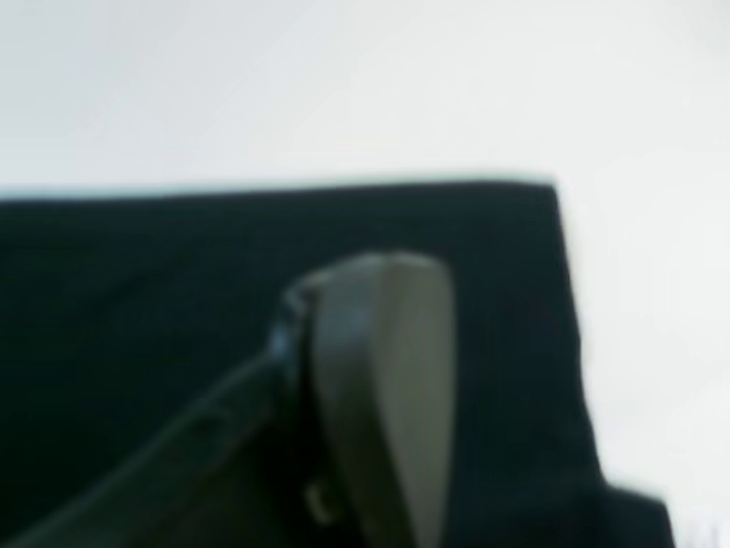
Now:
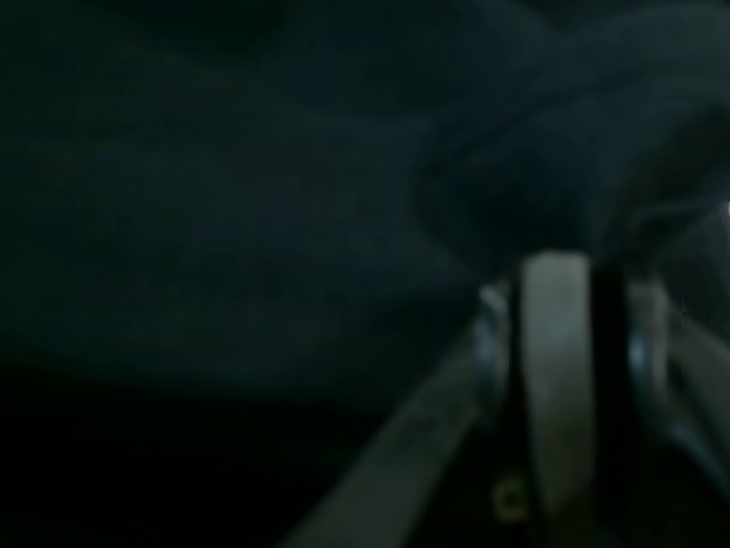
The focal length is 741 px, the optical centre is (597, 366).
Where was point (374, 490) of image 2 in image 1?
on the gripper
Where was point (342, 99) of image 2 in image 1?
out of view
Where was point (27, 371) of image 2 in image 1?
out of view
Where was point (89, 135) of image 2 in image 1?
out of view
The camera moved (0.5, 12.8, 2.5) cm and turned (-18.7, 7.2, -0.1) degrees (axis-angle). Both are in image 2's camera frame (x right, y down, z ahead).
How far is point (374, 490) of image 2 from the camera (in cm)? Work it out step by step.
In image 1: it moves with the camera, so can't triangulate
Depth ≈ 7.3 cm
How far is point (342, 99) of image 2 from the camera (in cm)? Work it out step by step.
In image 1: out of view, so can't triangulate
Depth ≈ 16.5 cm
